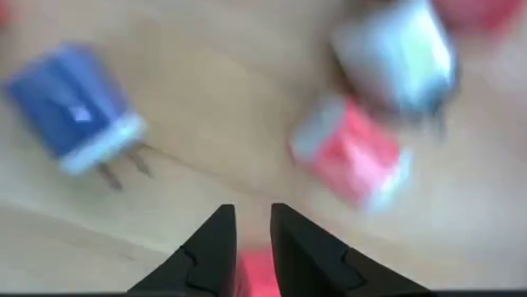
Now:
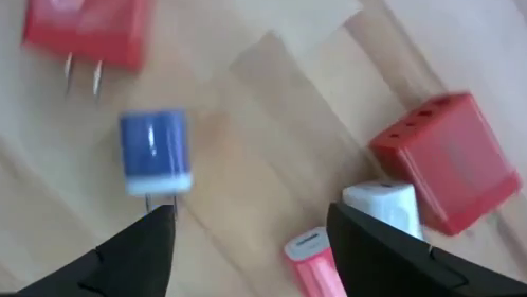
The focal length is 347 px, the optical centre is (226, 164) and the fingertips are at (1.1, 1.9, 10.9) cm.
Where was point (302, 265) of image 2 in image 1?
[319, 154]
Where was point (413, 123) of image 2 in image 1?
out of view
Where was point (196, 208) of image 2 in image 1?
[171, 147]
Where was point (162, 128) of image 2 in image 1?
[70, 77]
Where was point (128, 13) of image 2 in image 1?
out of view
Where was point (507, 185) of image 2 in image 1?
out of view
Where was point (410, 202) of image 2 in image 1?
[427, 25]
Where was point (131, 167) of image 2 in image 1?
[57, 141]
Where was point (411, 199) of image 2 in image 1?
[428, 22]
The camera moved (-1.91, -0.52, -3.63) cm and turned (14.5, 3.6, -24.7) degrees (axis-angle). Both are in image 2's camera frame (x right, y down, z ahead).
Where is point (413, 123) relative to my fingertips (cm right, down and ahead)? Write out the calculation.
Match in image 1: out of view, so can't triangulate
Depth by eye: about 17.1 cm
Right of the camera = (x - centre x) * depth / focal length = (413 - 226) * 17.1 / 347 = 9.2 cm
Down from the camera = (y - centre y) * depth / focal length = (123 - 164) * 17.1 / 347 = -2.0 cm
From the fingertips = (right, down, depth) - fingertips = (9.2, -2.0, 17.1) - (1.1, 1.9, 10.9) = (8.1, -3.9, 6.2) cm
Would the fingertips close on that exact spot? no
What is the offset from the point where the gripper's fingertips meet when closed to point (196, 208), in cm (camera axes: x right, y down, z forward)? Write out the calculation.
Match in image 1: (171, 147)
Lens distortion: small
Without the rotation = (171, 147) rotated by (-14.5, -3.6, 24.7) degrees = (142, 206)
Shift in x = 142 - 196 = -54 px
Pixels from centre = 142 - 226 = -84 px
Depth = (focal length * move right - pixels from centre * move ahead) / shift = (347 * (-1.91) - (-84) * (-3.63)) / (-54) = (-662.77 - 304.92) / (-54) = -967.69 / (-54) = 17.9 cm
Right of the camera = (x - centre x) * depth / focal length = (196 - 226) * 17.9 / 347 = -1.5 cm
Down from the camera = (y - centre y) * depth / focal length = (208 - 164) * 17.9 / 347 = 2.3 cm
From the fingertips = (right, down, depth) - fingertips = (-1.5, 2.3, 17.9) - (1.1, 1.9, 10.9) = (-2.6, 0.4, 7.0) cm
Would the fingertips close on that exact spot? no
